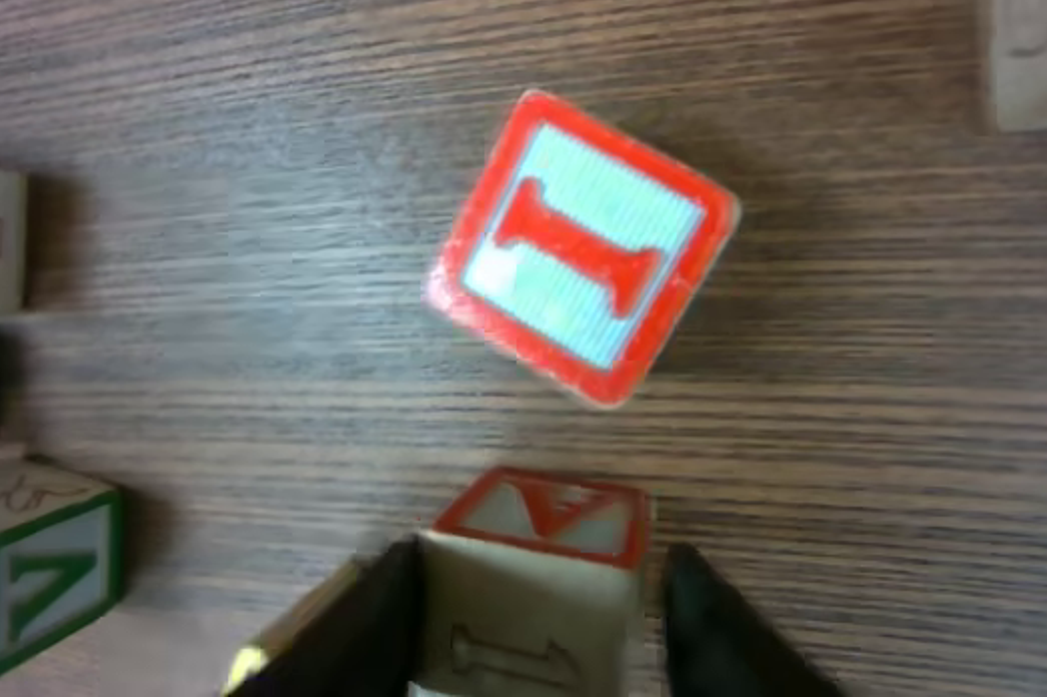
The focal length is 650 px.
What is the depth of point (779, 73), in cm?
9.9
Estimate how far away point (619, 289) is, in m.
0.078
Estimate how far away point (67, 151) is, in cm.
13.6
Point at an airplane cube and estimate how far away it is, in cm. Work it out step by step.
Location: (537, 539)
Edge pixels: (424, 579), (640, 591)
Size in the image = sqrt((640 - 424)^2 + (591 - 579)^2) = 216 px
Physical size: about 2.8 cm
Distance from the camera = focal length * physical size / size in the image = 650 * 2.8 / 216 = 8.4 cm
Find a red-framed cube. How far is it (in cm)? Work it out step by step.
Location: (595, 227)
Edge pixels: (516, 356), (639, 143)
Size in the image = sqrt((639 - 516)^2 + (356 - 143)^2) = 246 px
Physical size: about 3.0 cm
Distance from the camera = focal length * physical size / size in the image = 650 * 3.0 / 246 = 7.9 cm
